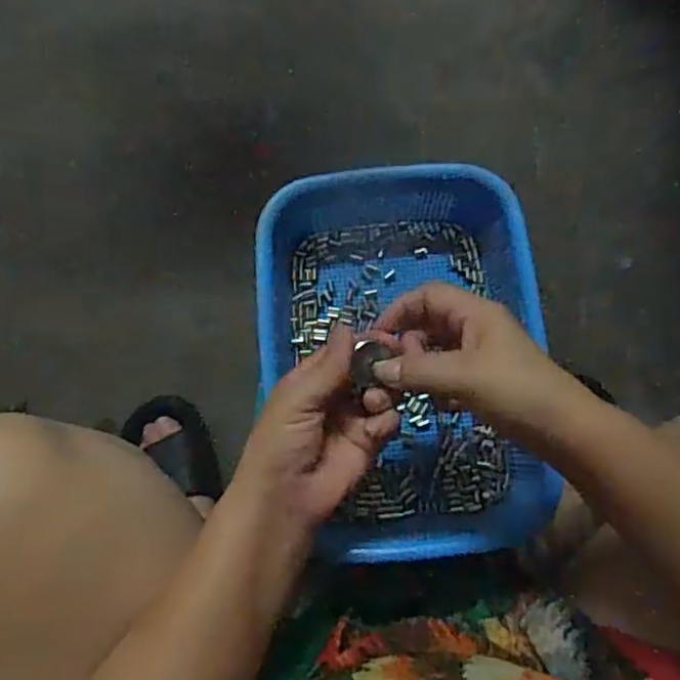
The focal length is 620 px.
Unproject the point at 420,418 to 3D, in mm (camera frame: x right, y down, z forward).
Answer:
(67, 65, 517)

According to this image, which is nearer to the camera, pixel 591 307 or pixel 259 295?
pixel 259 295

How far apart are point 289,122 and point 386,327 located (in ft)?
2.25

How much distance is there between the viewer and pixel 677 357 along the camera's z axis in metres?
0.78

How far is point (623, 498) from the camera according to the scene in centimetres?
34.9

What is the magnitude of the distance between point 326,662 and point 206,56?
0.84m

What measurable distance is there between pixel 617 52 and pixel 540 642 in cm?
71.0

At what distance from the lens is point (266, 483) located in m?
0.36

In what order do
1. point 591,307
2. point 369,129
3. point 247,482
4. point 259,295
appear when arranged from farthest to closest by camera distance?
point 369,129 > point 591,307 > point 259,295 > point 247,482

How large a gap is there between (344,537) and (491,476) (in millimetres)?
127

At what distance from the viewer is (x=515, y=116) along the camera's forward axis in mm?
886

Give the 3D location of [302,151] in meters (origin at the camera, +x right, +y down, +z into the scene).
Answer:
(-0.059, -0.301, 0.993)

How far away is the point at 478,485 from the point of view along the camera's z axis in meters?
0.50

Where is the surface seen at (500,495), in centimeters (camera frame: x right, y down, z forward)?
(12.8, 12.4, 49.8)

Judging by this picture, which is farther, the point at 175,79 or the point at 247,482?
the point at 175,79

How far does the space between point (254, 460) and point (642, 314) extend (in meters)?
0.63

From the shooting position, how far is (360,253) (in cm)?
54.0

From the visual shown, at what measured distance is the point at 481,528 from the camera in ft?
1.62

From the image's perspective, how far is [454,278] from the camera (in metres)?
0.54

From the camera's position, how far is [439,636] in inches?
17.86

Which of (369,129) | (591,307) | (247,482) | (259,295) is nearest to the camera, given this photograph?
(247,482)

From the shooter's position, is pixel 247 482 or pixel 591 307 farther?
pixel 591 307

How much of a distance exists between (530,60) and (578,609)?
0.72 m
